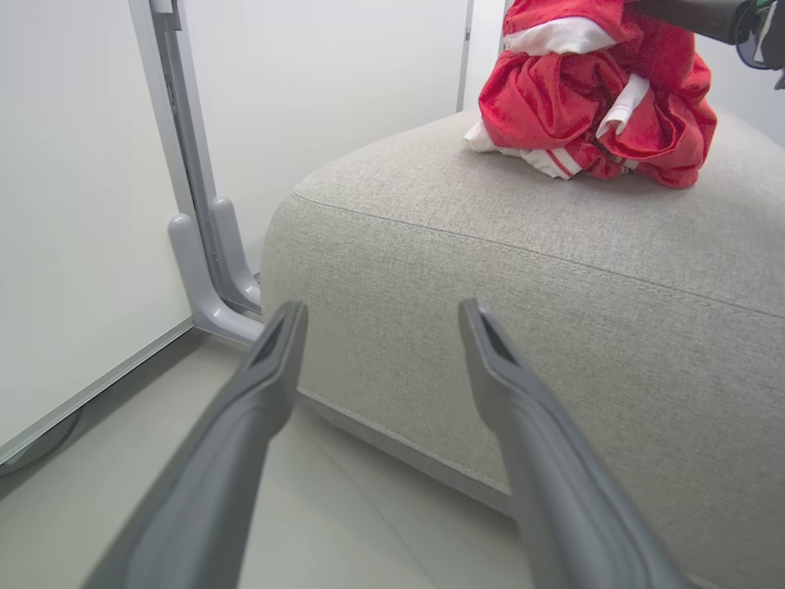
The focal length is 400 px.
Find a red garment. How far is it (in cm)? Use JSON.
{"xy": [548, 92], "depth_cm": 28.7}
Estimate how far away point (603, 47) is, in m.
0.268
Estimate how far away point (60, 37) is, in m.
0.386
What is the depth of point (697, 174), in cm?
31.0
